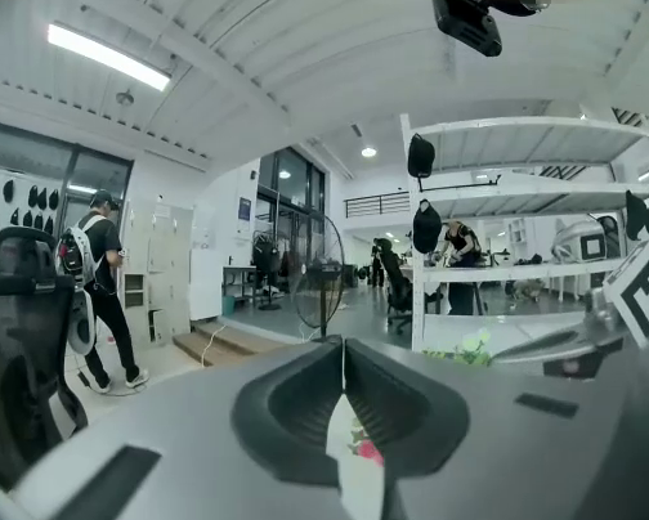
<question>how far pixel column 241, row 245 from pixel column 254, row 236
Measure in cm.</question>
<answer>Around 45 cm, point to point.</answer>
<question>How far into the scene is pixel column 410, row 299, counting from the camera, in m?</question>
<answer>It's about 1.98 m away.</answer>
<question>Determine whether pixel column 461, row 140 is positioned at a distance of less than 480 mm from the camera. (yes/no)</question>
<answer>No</answer>
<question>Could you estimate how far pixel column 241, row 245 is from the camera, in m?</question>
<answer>Pixel column 241, row 245 sits about 3.69 m away.</answer>
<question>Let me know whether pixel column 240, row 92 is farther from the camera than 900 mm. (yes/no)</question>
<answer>Yes</answer>
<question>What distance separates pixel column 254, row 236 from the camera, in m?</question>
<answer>It's 4.07 m away.</answer>
